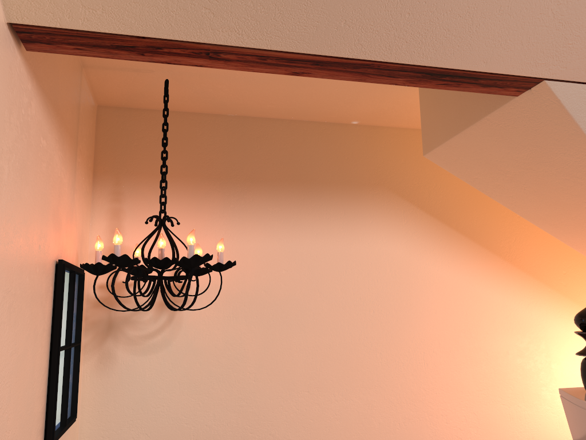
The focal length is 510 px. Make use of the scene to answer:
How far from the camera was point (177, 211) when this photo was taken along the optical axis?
258 cm

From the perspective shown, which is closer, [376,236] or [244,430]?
[244,430]

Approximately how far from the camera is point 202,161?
266cm

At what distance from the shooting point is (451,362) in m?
2.79

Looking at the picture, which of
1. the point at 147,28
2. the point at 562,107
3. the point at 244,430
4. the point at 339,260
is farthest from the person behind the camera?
the point at 339,260

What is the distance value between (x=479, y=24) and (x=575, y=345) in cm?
229

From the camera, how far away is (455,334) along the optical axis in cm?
282

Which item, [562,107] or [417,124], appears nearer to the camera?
[562,107]

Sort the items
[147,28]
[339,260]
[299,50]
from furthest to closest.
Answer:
[339,260]
[299,50]
[147,28]

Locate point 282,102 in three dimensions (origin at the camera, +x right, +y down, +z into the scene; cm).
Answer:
(-5, -71, 260)

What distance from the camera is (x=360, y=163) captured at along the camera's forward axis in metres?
2.86

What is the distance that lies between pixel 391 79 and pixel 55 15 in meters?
0.95

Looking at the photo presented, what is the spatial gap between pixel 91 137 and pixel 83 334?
95 centimetres

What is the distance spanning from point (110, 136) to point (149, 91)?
0.32 metres

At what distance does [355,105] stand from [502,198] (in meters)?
0.88

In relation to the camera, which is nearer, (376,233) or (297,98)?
(297,98)

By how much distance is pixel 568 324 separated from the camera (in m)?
2.98

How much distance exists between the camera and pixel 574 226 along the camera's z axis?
7.34ft

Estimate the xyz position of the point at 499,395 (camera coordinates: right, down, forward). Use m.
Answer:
(1.15, 0.86, 2.83)

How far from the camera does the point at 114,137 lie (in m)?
2.58

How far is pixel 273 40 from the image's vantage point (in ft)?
4.49

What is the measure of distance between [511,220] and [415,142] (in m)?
0.74

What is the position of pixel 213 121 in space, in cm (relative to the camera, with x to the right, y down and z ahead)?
(-43, -63, 272)
